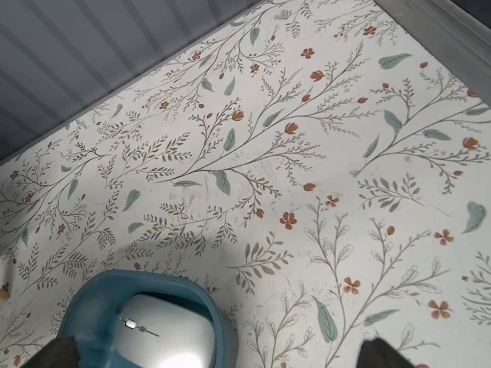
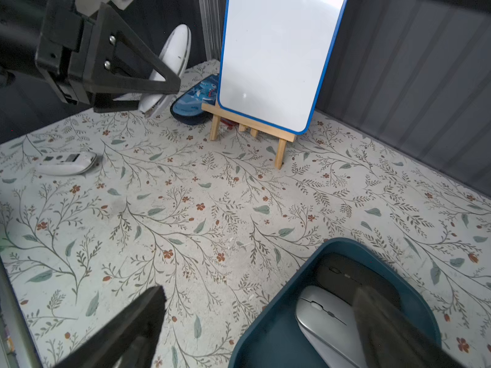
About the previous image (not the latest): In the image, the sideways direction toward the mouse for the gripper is left.
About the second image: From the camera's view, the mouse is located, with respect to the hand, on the right.
